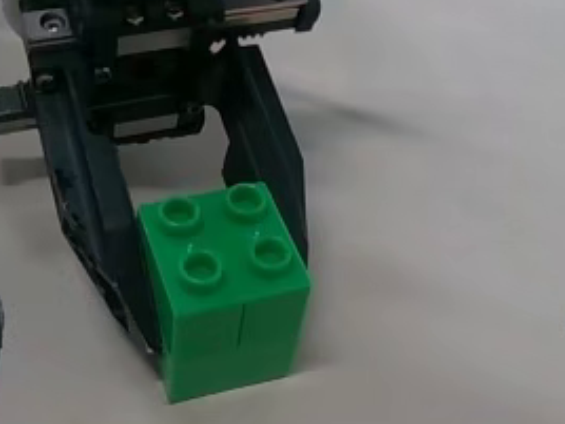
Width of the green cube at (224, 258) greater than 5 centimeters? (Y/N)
N

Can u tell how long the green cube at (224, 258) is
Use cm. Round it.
5

